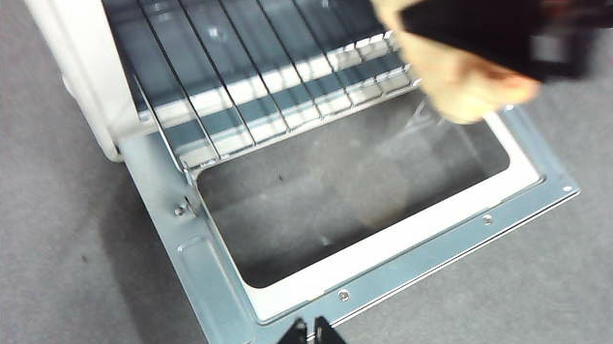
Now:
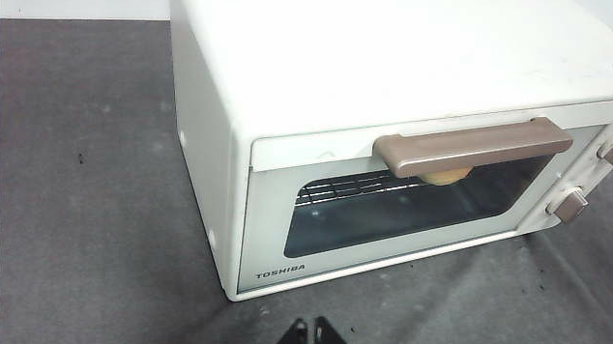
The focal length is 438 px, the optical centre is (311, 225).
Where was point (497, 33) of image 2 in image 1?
out of view
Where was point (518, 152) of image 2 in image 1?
out of view
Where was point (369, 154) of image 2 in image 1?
out of view
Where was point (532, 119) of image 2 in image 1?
out of view
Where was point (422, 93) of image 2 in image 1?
out of view
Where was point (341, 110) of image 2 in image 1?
out of view
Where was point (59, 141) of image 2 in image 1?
out of view
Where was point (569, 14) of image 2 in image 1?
out of view
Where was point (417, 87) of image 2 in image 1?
out of view
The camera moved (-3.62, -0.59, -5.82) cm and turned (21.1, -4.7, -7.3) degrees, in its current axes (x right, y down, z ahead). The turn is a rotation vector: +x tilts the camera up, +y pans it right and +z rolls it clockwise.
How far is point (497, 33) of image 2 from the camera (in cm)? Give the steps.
Match in image 1: out of view, so can't triangulate
Estimated depth ~ 33.1 cm
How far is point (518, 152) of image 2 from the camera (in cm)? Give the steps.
Match in image 1: out of view, so can't triangulate
Estimated depth ~ 27.2 cm
